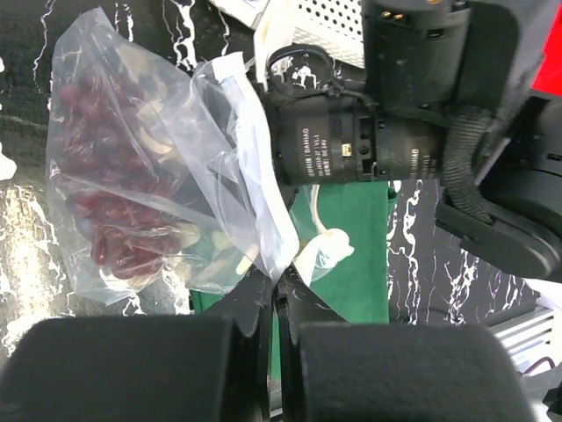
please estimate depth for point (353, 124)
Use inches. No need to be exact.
Approximately 7 in.
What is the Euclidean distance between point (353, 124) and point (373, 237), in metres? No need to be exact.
0.27 m
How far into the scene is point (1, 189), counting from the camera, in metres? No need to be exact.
Its depth is about 0.28 m.
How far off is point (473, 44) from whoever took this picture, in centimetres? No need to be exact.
About 12 cm.
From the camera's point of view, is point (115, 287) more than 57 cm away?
No.
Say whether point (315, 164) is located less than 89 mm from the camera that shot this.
No.
